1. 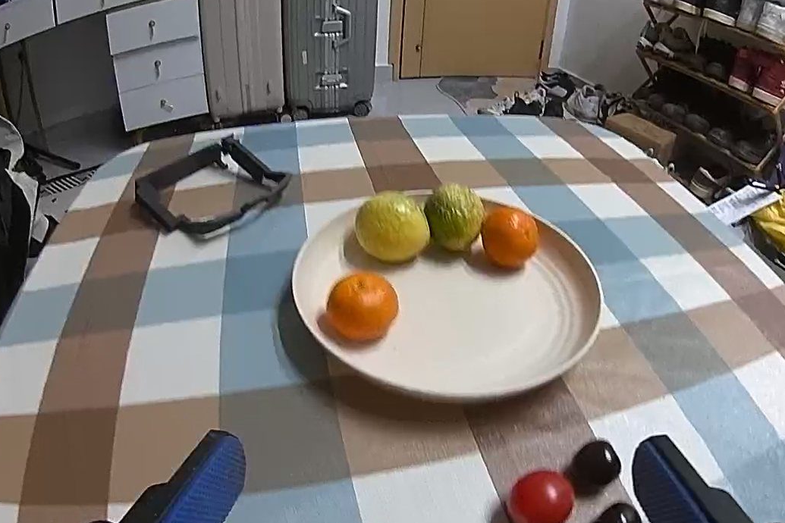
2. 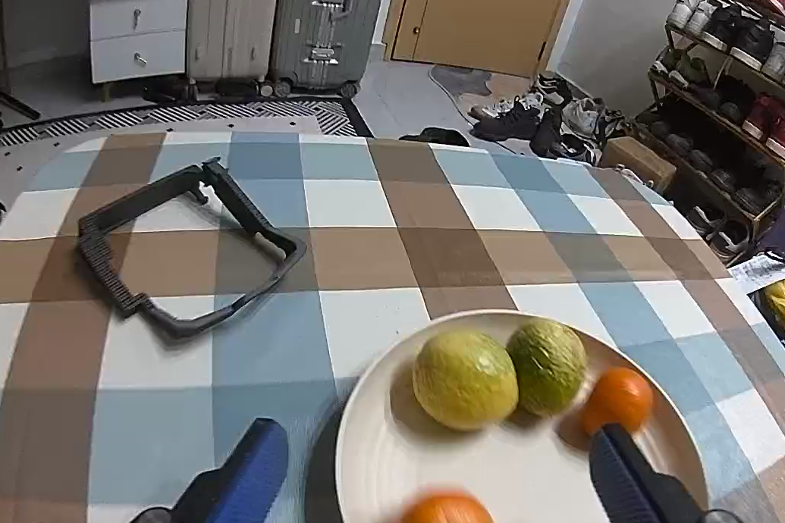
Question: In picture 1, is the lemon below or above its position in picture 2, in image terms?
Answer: above

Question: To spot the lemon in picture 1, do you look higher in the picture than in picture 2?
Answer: yes

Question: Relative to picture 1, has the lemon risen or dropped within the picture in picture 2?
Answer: dropped

